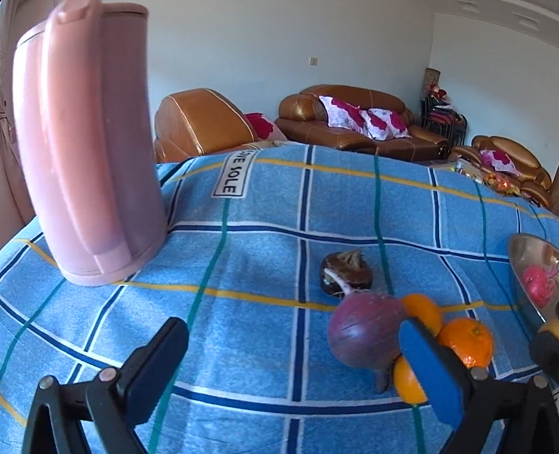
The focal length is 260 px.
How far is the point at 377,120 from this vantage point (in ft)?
7.70

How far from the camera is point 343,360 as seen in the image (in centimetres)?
13.1

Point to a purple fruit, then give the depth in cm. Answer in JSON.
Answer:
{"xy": [363, 329], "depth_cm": 12.6}

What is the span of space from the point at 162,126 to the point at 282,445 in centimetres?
171.5

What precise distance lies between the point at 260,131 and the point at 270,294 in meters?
1.73

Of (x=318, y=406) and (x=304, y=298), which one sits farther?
(x=304, y=298)

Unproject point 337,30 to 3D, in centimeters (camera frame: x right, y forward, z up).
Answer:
(61.7, 223.5, 228.7)

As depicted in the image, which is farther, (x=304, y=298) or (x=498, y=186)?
(x=498, y=186)

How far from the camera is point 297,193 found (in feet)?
0.86

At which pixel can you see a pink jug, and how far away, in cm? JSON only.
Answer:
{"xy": [88, 150], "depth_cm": 11.8}

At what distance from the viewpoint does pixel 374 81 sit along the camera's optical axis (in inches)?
112.92

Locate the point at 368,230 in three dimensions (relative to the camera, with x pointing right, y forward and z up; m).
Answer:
(0.091, 0.252, -0.003)

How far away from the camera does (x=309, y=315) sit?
0.581ft

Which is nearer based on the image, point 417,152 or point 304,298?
point 304,298

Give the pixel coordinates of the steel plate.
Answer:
(525, 262)

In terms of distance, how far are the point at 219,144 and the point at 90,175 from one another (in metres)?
0.95

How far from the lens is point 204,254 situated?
22.3 cm

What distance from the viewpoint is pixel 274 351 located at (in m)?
0.15

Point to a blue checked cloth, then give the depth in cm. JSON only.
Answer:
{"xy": [259, 296], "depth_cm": 18.8}

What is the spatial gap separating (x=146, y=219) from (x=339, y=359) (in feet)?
0.63

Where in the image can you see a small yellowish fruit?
[555,329]

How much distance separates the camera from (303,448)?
0.10 meters
